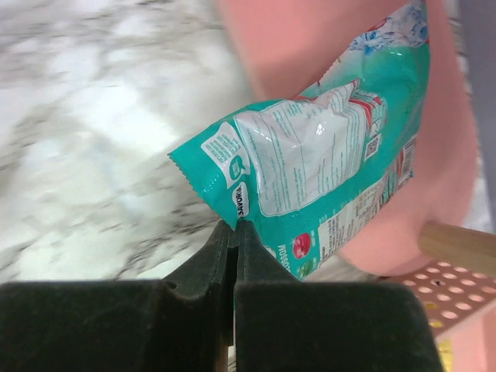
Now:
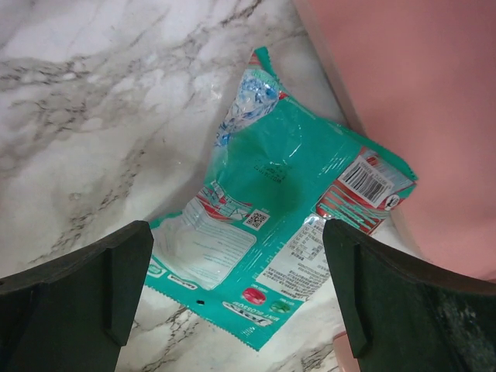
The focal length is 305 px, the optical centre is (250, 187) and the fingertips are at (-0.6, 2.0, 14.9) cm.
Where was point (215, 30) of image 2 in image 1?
[132, 9]
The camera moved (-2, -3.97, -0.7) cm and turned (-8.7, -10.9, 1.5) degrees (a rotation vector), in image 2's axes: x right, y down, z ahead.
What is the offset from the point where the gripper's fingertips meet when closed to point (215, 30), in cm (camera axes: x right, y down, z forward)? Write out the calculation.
In image 1: (132, 9)
Lens distortion: small
With the camera's turn undone = (132, 9) rotated by (8.7, 10.9, -1.5) degrees = (181, -44)
Shift in y = -44 − 30 = -74 px
Pixels from centre = -44 − 187 = -231 px
Depth = (focal length × move down − pixels from centre × move ahead) / shift = (305 × (-3.97) − (-231) × (-0.7)) / (-74) = (-1210.85 − 161.7) / (-74) = -1372.55 / (-74) = 18.5 cm
Right of the camera = (x − centre x) × depth / focal length = (215 − 250) × 18.5 / 305 = -2.1 cm
Down from the camera = (y − centre y) × depth / focal length = (30 − 187) × 18.5 / 305 = -9.5 cm
From the fingertips = (right, down, depth) − fingertips = (-2.1, -9.5, 18.5) − (-0.6, 2.0, 14.9) = (-1.5, -11.5, 3.6) cm
Is that point where the fingertips would close? no
